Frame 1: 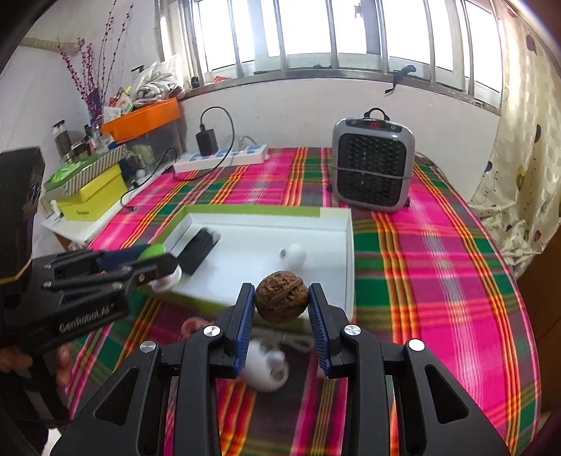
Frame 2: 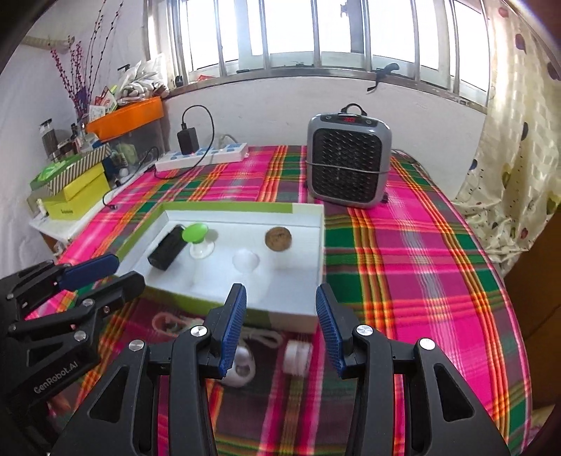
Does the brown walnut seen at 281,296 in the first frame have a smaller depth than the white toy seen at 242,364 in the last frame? yes
